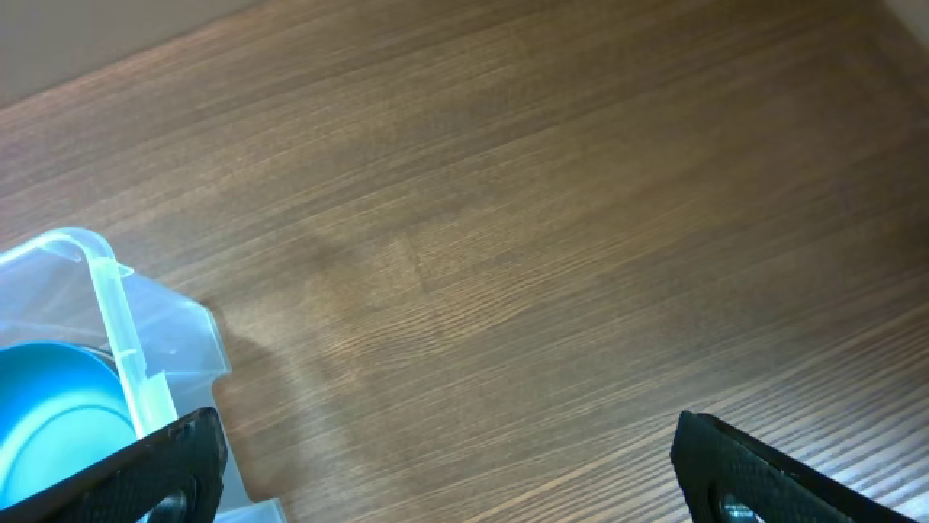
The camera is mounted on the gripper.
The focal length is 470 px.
**Camera-to-blue bowl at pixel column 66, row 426 range? (in inches) Number only.**
13.3

**How far must you still advance to be level with the container at pixel column 79, row 302? (in inches) Number only.**
7.8

**L/R offset to the container at pixel column 79, row 302 from the tips? (in inches) Number only. Count right as positive.**
-10.1

**Do we move right or left to line up with the blue bowl?**
left

